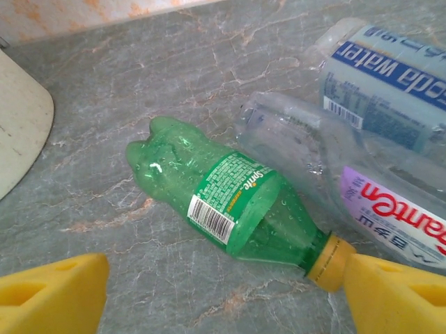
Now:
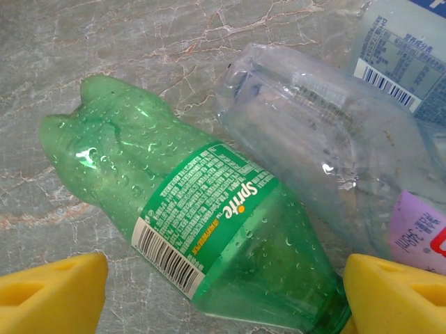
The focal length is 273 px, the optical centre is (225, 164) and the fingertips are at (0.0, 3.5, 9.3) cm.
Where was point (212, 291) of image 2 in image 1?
[240, 234]
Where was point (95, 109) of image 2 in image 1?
[163, 135]
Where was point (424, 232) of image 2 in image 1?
[357, 187]
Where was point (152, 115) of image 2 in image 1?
[196, 137]
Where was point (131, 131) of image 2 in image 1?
[184, 148]
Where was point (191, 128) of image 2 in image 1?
[220, 144]
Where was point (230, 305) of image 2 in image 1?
[252, 248]
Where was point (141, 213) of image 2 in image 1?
[195, 192]
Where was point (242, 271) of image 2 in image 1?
[257, 219]
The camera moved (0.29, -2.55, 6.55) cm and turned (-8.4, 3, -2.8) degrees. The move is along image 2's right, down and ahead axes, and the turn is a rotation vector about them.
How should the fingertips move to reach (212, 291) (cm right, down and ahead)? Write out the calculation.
Match in image 1: (240, 234)
Lens distortion: small
Without the rotation = (240, 234) rotated by (8.4, -3, 2.8) degrees = (223, 193)
Shift in y = 193 − 291 = -98 px
Pixels from centre = 193 − 164 = 29 px
Depth = (focal length × move down − pixels from centre × move ahead) ÷ shift = (273 × (-2.55) − 29 × 6.55) ÷ (-98) = (-696.15 − 189.95) ÷ (-98) = -886.1 ÷ (-98) = 9.0 cm
Right of the camera = (x − centre x) × depth ÷ focal length = (212 − 225) × 9.0 ÷ 273 = -0.4 cm
Down from the camera = (y − centre y) × depth ÷ focal length = (291 − 164) × 9.0 ÷ 273 = 4.2 cm
Offset = (right, down, depth) − fingertips = (-0.4, 4.2, 9.0) − (0.0, 3.5, 9.3) = (-0.4, 0.7, -0.3) cm
Between the fingers? yes
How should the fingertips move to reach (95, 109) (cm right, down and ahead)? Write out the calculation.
Match in image 1: (163, 135)
Lens distortion: small
Without the rotation = (163, 135) rotated by (8.4, -3, 2.8) degrees = (148, 89)
Shift in x = 148 − 95 = 53 px
Pixels from centre = 148 − 225 = -77 px
Depth = (focal length × move right − pixels from centre × move ahead) ÷ shift = (273 × 0.29 − (-77) × 6.55) ÷ 53 = (79.17 − (-504.35)) ÷ 53 = 583.52 ÷ 53 = 11.0 cm
Right of the camera = (x − centre x) × depth ÷ focal length = (95 − 225) × 11.0 ÷ 273 = -5.2 cm
Down from the camera = (y − centre y) × depth ÷ focal length = (109 − 164) × 11.0 ÷ 273 = -2.2 cm
Offset = (right, down, depth) − fingertips = (-5.2, -2.2, 11.0) − (0.0, 3.5, 9.3) = (-5.2, -5.7, 1.7) cm
Between the fingers? no
